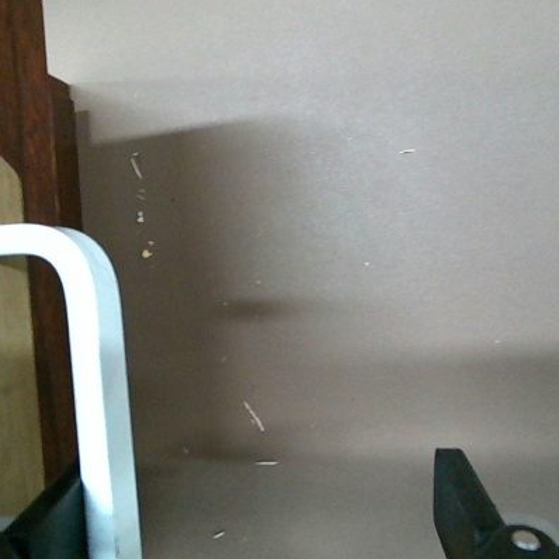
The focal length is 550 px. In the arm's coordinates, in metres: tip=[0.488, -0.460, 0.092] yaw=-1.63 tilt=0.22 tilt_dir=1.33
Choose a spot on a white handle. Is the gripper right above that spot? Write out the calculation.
White handle: at (84, 270)
Spot straight below the gripper: (333, 374)
Error right in the picture ≈ -0.034 m
Error up in the picture ≈ 0.062 m
Picture right, in the arm's axes = (cos(yaw), sin(yaw)) = (cos(-1.63), sin(-1.63)) = (-0.059, -0.998)
Picture up, in the arm's axes = (-sin(yaw), cos(yaw)) = (0.998, -0.059)
Move = error right × picture right + error up × picture up = -0.034 × (-0.059, -0.998) + 0.062 × (0.998, -0.059) = (0.064, 0.030) m
Target = tip + move = (0.488, -0.460) + (0.064, 0.030) = (0.552, -0.430) m
Distance to move = √(0.064² + 0.030²) = 0.071 m
Lined up (within 0.02 m)? 0.071 ≥ 0.02, so no
